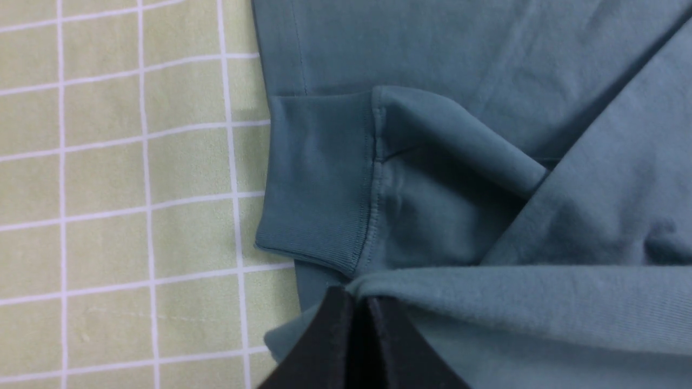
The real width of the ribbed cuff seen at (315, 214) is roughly 55 mm.
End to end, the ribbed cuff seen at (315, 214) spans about 89 mm.
